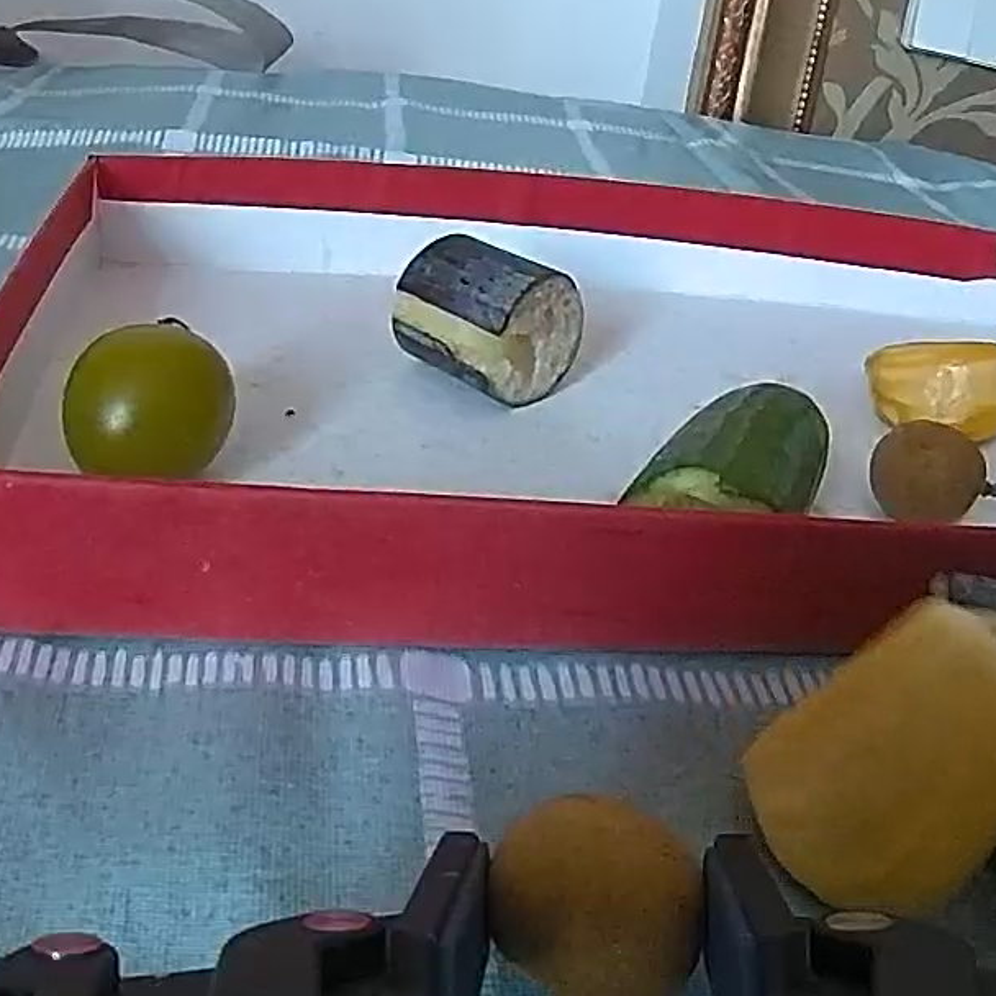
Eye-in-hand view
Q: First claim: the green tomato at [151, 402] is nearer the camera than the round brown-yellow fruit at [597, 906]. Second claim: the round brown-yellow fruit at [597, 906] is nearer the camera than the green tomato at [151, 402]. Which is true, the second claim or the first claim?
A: the second claim
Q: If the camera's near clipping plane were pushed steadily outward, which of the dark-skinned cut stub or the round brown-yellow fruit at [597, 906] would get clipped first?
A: the round brown-yellow fruit
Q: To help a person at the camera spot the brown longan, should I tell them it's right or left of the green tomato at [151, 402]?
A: right
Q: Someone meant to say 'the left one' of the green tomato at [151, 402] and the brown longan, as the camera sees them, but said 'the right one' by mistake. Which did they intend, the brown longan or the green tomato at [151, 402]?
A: the green tomato
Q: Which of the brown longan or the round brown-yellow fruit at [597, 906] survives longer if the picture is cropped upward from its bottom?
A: the brown longan
